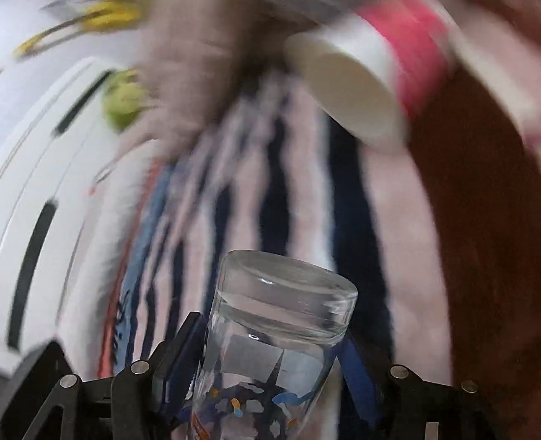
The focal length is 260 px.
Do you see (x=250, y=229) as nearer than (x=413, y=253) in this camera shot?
No

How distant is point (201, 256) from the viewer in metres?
0.259

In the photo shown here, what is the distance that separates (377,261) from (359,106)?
9.5cm

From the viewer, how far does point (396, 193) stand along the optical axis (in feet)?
0.449

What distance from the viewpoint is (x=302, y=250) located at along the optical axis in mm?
173

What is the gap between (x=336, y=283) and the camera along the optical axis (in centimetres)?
9.8

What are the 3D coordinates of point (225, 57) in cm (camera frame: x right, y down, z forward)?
(-6.6, -24.9, 33.2)

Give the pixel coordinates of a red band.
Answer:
(416, 45)

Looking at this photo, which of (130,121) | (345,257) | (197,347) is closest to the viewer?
(197,347)

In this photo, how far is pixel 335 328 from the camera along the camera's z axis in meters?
0.087

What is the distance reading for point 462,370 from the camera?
0.240ft

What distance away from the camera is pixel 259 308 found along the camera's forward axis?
88 millimetres

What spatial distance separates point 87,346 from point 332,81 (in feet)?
1.551

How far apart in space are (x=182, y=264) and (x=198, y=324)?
0.199 meters

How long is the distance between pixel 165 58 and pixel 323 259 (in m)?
0.604

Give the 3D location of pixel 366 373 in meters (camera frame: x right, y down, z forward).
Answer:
(0.032, 0.049, 0.068)

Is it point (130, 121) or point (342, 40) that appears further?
point (130, 121)

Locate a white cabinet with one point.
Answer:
(16, 219)

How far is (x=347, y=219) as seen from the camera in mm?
157
